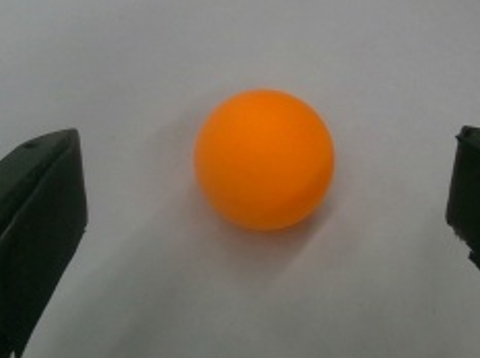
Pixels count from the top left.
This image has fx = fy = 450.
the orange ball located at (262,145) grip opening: 0.037 m
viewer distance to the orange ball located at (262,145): 0.114 m
